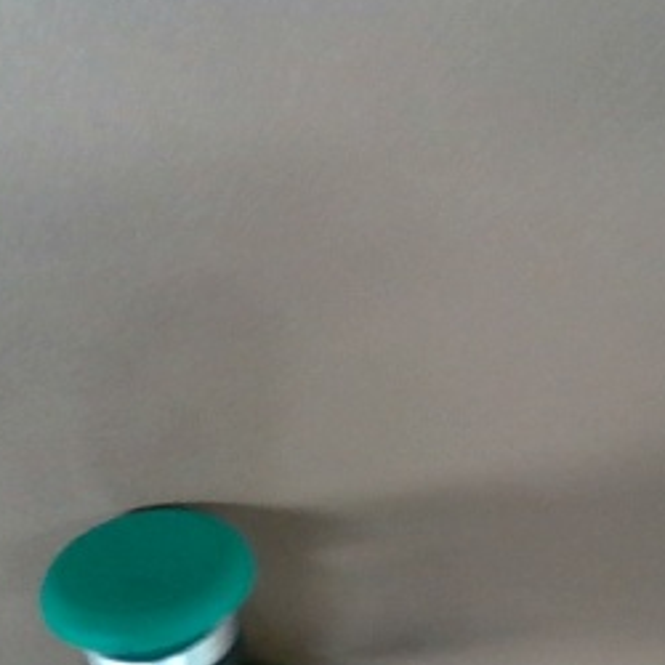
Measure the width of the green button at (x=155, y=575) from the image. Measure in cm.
I'd estimate 3.7 cm.
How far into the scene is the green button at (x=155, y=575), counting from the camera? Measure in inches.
The camera is 7.2 in from the green button at (x=155, y=575).
